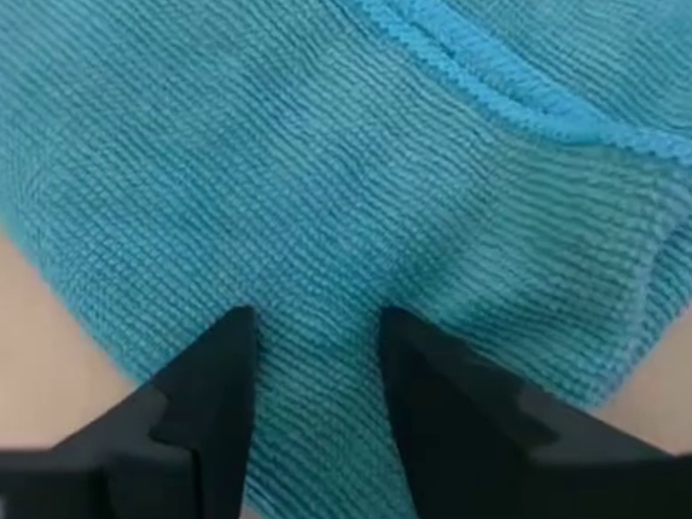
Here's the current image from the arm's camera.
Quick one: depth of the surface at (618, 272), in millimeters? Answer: It's about 105 millimeters away.
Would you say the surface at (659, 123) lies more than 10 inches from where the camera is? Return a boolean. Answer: false
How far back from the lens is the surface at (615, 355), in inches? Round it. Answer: It's about 4 inches away.
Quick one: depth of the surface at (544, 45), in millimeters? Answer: It's roughly 118 millimeters from the lens.
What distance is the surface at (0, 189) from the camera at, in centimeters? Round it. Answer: Roughly 11 centimeters from the viewpoint.
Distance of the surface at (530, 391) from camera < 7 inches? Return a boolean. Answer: true
